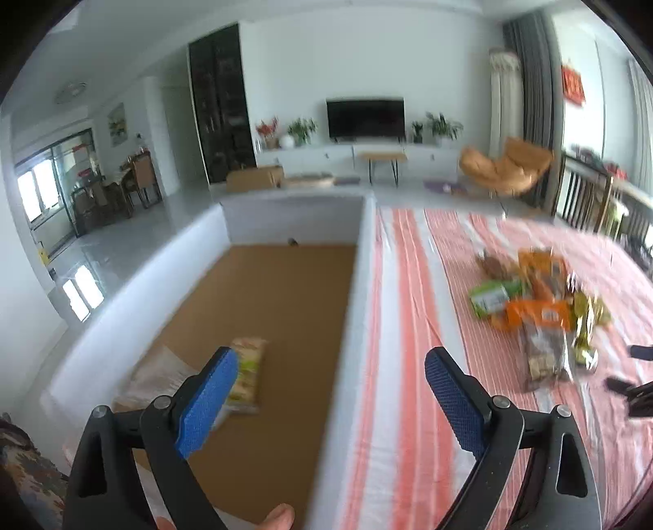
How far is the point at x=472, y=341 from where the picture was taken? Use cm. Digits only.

26.1

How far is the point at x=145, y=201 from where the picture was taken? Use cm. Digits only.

300.3

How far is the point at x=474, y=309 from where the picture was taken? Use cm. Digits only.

30.0

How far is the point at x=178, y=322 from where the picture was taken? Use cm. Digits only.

31.9

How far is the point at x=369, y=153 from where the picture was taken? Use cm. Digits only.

245.6

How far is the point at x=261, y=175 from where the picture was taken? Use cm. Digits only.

247.4

